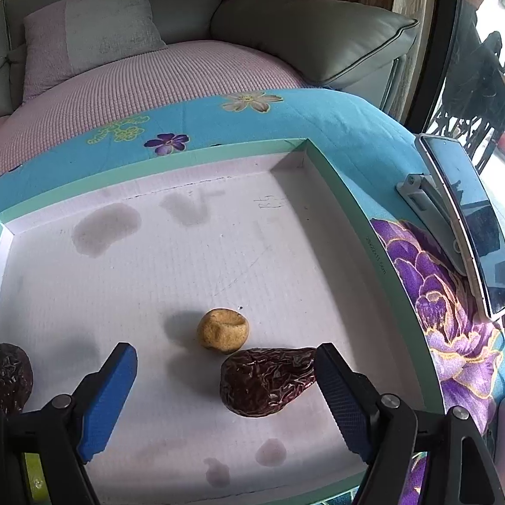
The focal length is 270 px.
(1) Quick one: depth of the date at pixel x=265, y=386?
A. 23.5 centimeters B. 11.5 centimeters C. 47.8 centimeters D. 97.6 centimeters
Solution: B
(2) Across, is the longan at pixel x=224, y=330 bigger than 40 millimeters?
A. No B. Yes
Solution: A
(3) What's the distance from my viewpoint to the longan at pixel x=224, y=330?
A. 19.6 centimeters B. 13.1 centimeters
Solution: B
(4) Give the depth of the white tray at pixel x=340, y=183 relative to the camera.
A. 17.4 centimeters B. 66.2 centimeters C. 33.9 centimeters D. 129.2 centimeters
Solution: A
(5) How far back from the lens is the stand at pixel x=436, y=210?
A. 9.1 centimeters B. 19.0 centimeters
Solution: B
